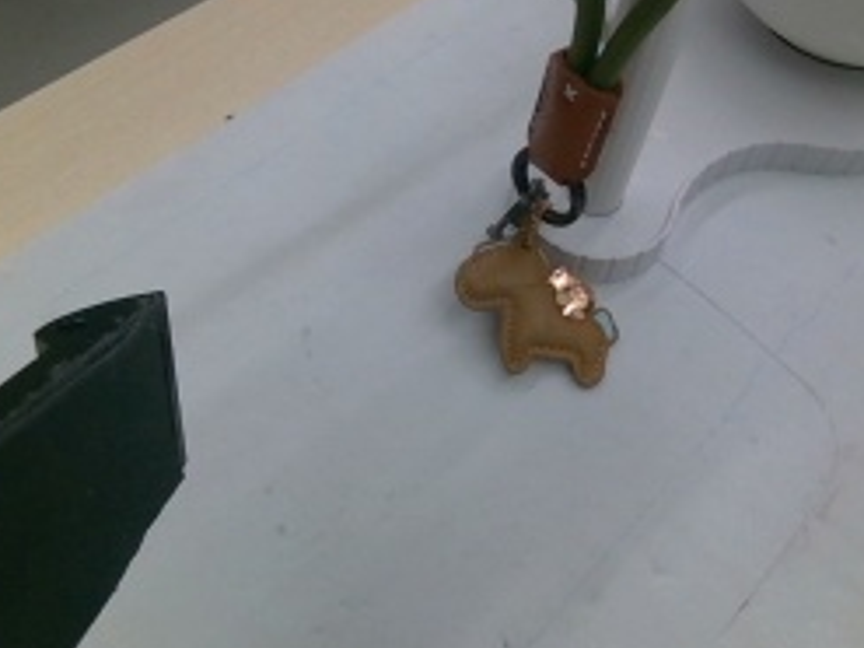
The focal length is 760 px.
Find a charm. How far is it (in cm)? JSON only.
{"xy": [554, 327], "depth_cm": 24.4}
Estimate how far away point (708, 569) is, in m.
0.219
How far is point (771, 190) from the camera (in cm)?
28.8
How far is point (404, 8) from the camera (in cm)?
35.0
